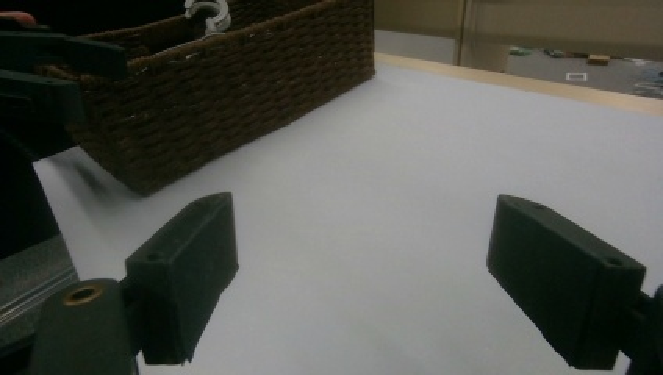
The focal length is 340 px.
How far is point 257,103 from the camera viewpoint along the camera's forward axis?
0.396m

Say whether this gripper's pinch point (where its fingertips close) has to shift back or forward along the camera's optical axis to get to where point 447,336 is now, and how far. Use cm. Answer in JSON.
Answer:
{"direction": "forward", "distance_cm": 8.4}

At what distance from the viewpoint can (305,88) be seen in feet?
1.435

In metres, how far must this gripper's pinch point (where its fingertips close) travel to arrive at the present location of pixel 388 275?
0.138

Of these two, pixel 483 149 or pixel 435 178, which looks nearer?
pixel 435 178

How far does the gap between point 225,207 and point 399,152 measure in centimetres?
28.5

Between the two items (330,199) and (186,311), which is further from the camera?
(330,199)

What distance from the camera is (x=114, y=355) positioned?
4.8cm

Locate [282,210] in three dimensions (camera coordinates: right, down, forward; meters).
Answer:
(-0.043, 0.020, 0.304)

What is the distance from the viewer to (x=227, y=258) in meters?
0.091

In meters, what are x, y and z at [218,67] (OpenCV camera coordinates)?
(-0.116, -0.123, 0.349)

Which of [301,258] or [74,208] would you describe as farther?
[74,208]

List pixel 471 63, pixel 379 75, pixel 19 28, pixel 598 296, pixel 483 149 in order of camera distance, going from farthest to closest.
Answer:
pixel 471 63
pixel 379 75
pixel 483 149
pixel 19 28
pixel 598 296

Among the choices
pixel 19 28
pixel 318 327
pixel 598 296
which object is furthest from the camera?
pixel 19 28

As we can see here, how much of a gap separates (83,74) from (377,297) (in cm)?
27.7

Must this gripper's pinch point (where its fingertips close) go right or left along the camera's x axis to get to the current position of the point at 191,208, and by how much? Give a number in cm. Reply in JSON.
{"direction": "left", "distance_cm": 4.5}

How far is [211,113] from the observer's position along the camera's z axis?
361 mm

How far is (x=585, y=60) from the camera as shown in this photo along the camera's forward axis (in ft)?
6.750

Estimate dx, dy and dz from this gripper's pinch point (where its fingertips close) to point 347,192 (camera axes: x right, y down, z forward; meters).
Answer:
(0.007, -0.001, 0.200)

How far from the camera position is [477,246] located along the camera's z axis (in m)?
0.246

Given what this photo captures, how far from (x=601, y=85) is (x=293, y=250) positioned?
7.174 ft

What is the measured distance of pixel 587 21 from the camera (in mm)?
1295

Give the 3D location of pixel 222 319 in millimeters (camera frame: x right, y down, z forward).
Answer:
(-71, 87, 224)

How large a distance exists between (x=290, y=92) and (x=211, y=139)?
11.5 centimetres

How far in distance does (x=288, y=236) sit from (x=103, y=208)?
8.03 inches

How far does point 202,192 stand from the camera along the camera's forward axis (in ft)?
1.116

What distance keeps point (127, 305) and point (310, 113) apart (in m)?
0.407
